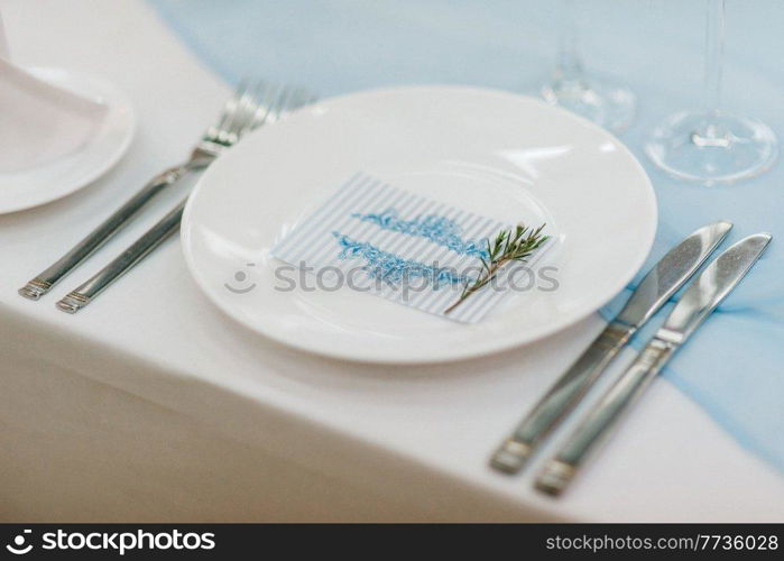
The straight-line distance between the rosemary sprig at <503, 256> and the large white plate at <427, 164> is 11.7 centimeters.
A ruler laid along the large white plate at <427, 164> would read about 27.0 centimeters.
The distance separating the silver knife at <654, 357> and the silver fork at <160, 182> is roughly 33.2 centimeters.
